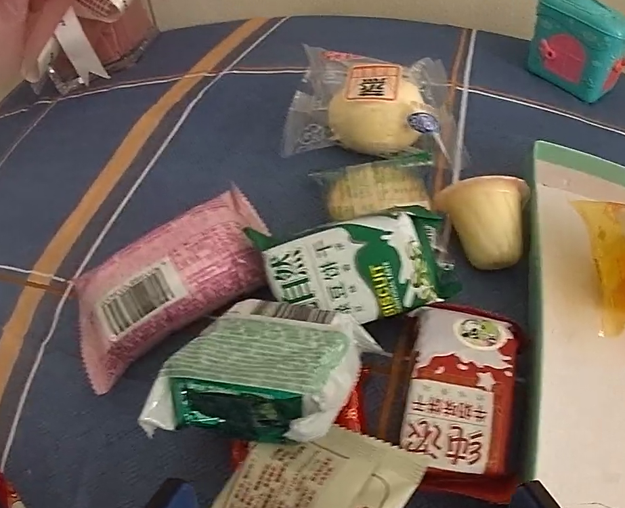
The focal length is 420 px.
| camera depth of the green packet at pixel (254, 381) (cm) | 12.1 |
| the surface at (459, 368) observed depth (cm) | 13.9 |
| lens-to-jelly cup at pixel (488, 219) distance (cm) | 17.7 |
